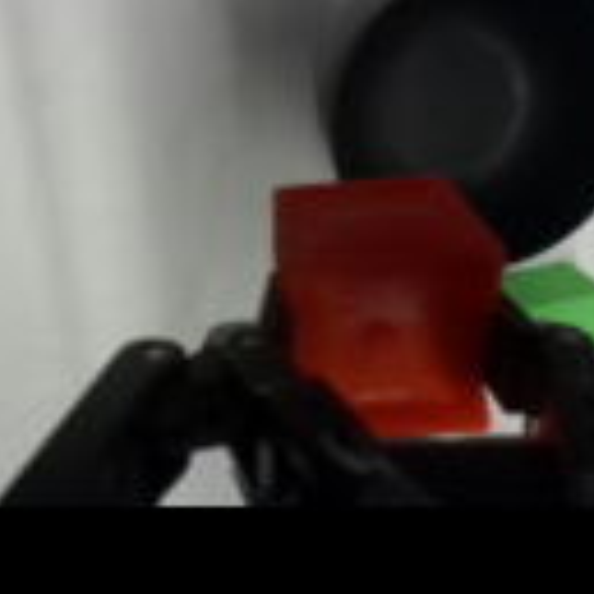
the surface at (292, 412) range from camera:
4 inches
the black bowl located at (490, 94) range from camera:
14 inches
the red cube located at (384, 310) range from camera:
5 inches
the green cube located at (559, 301) range from camera:
14 inches
the surface at (223, 177) range from camera:
14 inches
the surface at (333, 320) range from camera:
5 inches
direct distance the black bowl located at (490, 94)–the red cube located at (384, 310):
11 inches
